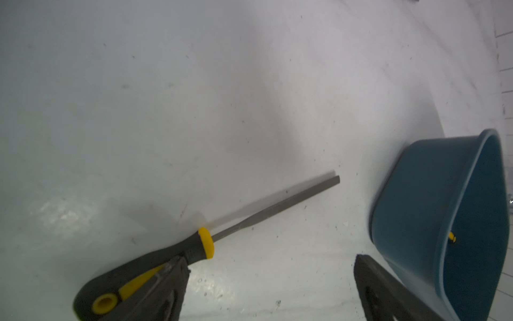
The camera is 11.0 cm above the table.
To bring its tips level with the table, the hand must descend 3.2 cm.
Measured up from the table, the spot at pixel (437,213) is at 5.1 cm.
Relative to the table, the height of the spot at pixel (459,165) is 5.3 cm.
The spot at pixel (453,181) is 5.3 cm above the table.
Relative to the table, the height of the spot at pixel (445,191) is 5.0 cm.
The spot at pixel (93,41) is 0.0 cm above the table.
